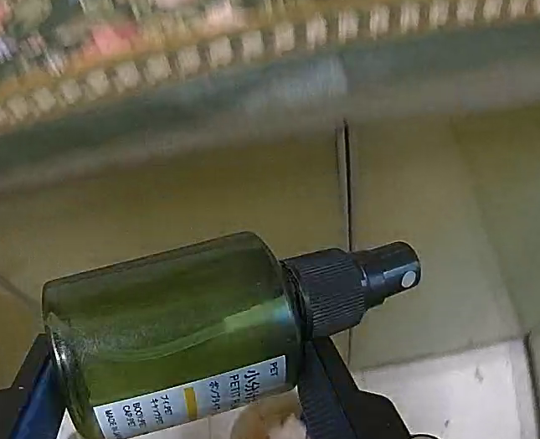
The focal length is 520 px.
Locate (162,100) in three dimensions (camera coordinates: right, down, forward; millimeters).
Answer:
(-54, -62, 256)

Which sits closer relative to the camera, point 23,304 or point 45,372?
point 45,372

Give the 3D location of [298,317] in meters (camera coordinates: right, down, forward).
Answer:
(0.006, 0.021, 0.109)

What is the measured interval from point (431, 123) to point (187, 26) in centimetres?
16.1

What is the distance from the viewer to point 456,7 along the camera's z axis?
0.830 ft

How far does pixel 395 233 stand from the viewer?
438 mm

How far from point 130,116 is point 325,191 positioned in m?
0.165

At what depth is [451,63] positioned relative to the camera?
250mm

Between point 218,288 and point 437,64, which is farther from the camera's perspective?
point 437,64

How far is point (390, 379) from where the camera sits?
0.884m

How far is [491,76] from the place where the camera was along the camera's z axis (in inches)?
10.05

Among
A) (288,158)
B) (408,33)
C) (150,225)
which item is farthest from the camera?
(150,225)

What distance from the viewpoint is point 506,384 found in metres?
0.841

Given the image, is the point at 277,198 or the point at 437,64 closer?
the point at 437,64

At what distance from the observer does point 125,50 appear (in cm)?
27.6

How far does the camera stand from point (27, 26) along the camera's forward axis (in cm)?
31.5

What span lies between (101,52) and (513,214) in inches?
14.43

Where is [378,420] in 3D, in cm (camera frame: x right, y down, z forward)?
(2.0, 3.4, 8.2)

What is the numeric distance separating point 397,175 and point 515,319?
1.670 ft

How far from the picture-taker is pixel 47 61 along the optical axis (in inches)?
11.28

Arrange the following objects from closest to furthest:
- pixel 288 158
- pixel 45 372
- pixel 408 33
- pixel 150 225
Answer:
pixel 45 372
pixel 408 33
pixel 288 158
pixel 150 225

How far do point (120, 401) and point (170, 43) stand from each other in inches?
8.79

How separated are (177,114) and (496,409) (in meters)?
0.828
